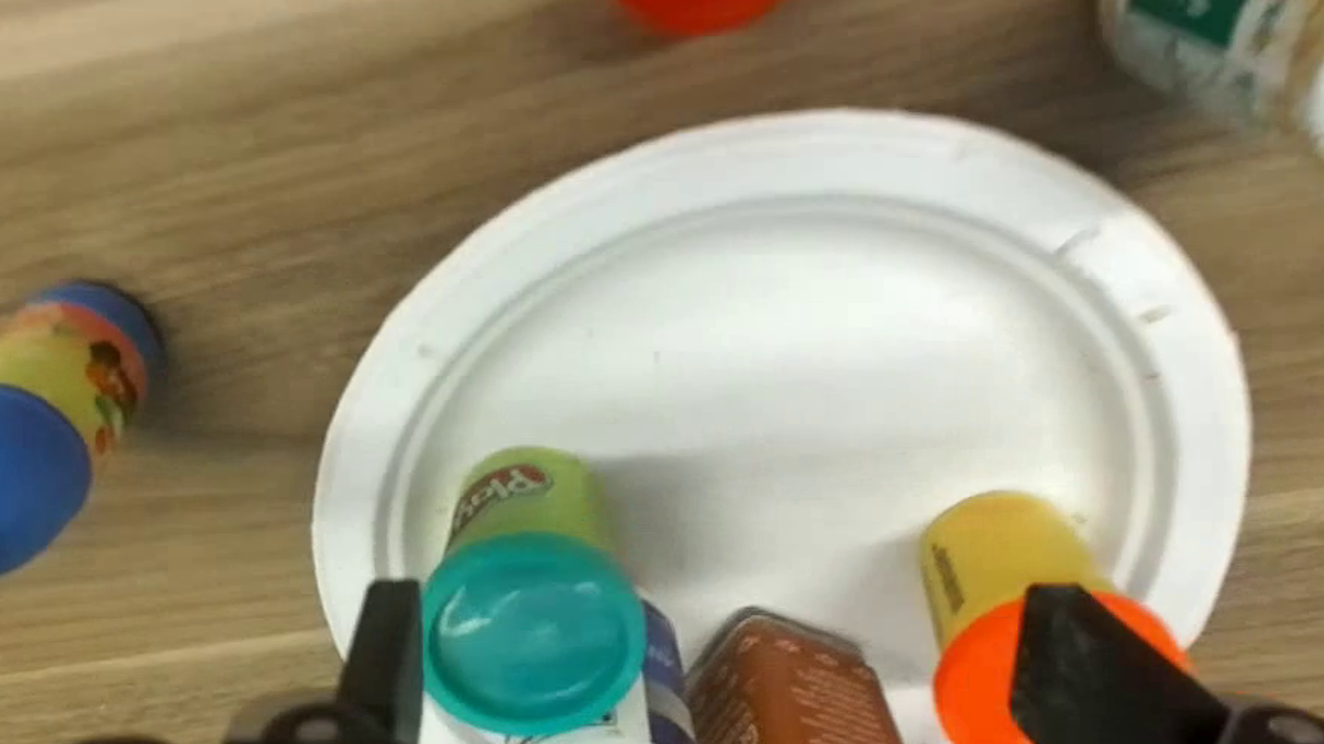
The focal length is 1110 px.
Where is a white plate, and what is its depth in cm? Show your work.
Pixel: (842, 318)
Opposite edges: (393, 313), (1231, 548)
Apparent size = √((1231 − 393)² + (548 − 313)²) = 870 px
Actual size ≈ 20.6 cm
Depth = focal length × actual size ÷ apparent size = 1110 × 20.6 ÷ 870 = 26.3 cm
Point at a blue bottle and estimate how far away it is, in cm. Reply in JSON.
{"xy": [12, 435], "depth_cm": 20.1}
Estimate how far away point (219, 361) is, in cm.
26.4
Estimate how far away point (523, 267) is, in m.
0.23
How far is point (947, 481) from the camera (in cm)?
27.8
